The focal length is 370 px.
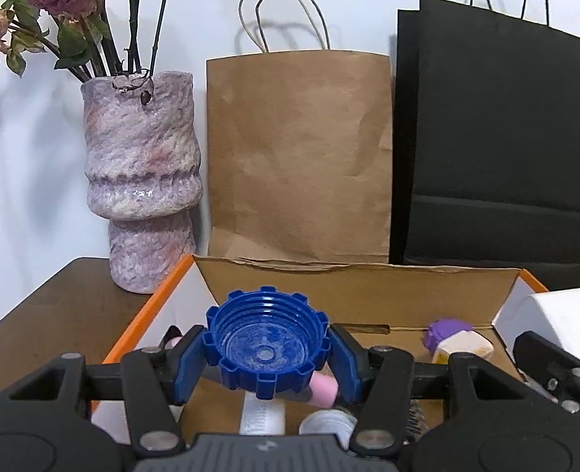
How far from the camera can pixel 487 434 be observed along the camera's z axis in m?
0.056

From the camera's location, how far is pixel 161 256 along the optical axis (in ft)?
1.258

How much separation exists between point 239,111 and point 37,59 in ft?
1.128

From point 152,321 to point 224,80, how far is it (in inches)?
10.78

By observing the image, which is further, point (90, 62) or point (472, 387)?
point (90, 62)

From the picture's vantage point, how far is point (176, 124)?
34.4 cm

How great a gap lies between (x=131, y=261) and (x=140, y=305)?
0.162 feet

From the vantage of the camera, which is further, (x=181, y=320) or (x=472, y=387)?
(x=181, y=320)

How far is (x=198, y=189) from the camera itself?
1.269 feet

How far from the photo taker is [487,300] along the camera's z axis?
0.325 m

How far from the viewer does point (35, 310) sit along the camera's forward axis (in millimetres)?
337

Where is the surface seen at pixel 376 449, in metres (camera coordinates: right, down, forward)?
(0.016, 0.038, 0.057)

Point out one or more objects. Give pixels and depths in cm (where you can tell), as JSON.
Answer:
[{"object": "blue ribbed plastic screw cap", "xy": [268, 341], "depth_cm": 15.0}, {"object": "white round-topped container", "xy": [327, 422], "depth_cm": 20.3}, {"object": "cream-coloured block", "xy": [465, 348]}, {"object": "mottled pink ceramic vase", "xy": [144, 170], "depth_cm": 33.1}, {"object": "black paper bag", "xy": [502, 140], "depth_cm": 31.1}]

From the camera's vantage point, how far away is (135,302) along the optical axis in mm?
374

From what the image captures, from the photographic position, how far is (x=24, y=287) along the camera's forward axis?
1.784 ft

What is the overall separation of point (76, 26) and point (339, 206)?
33.7 cm

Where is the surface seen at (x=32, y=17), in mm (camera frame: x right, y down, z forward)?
(-283, -249, 282)

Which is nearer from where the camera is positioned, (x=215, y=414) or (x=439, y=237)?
(x=215, y=414)
